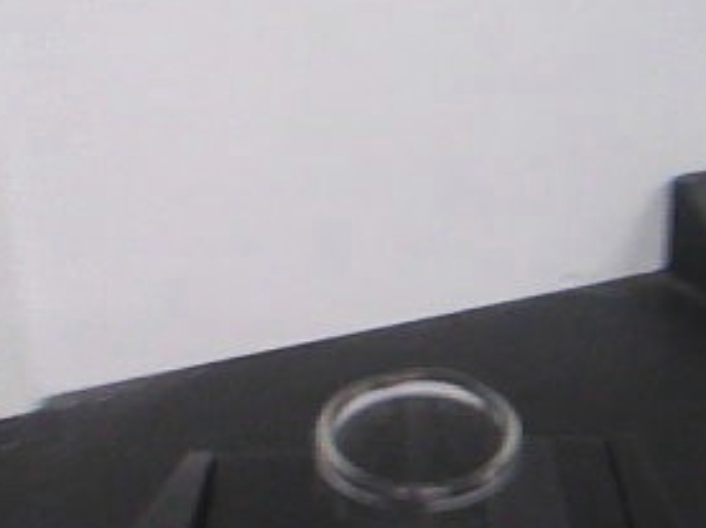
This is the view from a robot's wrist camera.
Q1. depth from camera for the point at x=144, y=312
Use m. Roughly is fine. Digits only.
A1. 0.73

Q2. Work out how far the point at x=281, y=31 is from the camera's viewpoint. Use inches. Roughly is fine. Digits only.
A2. 27

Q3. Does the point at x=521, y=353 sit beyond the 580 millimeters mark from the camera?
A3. yes

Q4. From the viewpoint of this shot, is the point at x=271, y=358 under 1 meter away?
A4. yes

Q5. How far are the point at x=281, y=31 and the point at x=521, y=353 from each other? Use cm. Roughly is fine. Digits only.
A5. 24

